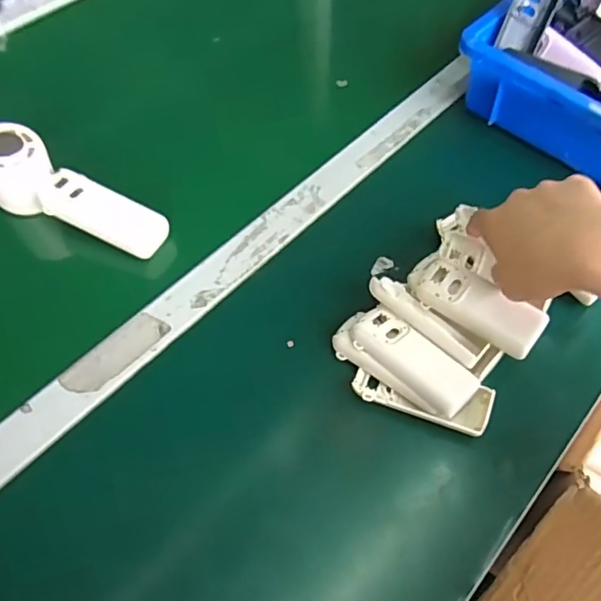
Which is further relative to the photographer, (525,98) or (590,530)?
(525,98)

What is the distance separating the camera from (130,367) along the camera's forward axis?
0.457 meters

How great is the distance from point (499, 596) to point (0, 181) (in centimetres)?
54.5

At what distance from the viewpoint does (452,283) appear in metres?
0.451

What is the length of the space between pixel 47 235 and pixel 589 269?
47.8 cm

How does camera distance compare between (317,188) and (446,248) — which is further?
(317,188)

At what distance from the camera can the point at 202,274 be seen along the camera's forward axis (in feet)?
1.666

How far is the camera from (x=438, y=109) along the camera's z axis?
63.1cm

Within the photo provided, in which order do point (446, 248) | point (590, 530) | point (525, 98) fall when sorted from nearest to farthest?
point (590, 530), point (446, 248), point (525, 98)

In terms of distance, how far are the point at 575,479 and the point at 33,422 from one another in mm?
412

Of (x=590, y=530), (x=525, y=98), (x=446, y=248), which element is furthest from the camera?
(x=525, y=98)

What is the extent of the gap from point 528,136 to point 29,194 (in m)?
0.476

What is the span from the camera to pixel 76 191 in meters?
0.531

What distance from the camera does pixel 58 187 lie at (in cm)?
53.0

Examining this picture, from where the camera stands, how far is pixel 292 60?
1146 millimetres

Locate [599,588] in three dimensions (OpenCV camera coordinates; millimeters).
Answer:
(228, 219, 372)

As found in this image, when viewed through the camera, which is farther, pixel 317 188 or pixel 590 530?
pixel 317 188

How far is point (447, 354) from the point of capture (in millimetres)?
422

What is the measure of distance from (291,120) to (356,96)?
1.837 feet

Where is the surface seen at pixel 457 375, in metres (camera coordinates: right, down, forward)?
(0.121, 0.058, 0.412)

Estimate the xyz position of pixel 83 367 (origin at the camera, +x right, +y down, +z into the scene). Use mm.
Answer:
(-166, 56, 455)

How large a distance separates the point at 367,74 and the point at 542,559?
1528 millimetres

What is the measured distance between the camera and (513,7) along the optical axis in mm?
583
